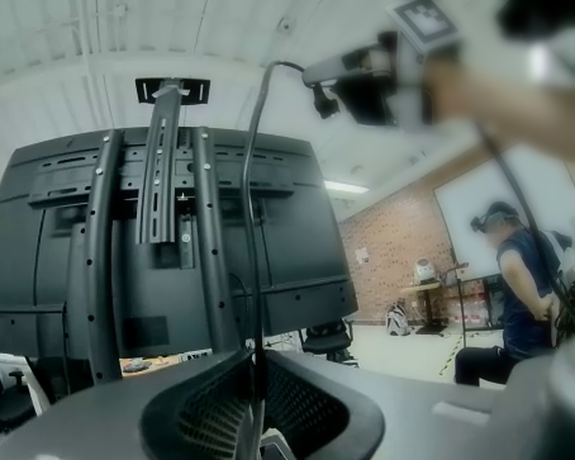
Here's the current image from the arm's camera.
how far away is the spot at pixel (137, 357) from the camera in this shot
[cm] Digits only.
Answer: 24.6
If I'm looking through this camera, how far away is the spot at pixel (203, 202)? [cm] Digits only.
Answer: 33.2
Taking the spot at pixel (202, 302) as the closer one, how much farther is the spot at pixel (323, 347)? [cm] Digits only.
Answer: 131.0
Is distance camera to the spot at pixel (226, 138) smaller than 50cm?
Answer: no
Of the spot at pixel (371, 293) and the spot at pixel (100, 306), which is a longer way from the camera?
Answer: spot at pixel (371, 293)
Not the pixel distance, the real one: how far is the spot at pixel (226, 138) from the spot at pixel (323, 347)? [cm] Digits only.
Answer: 187.4
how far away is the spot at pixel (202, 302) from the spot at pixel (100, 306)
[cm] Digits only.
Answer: 19.0
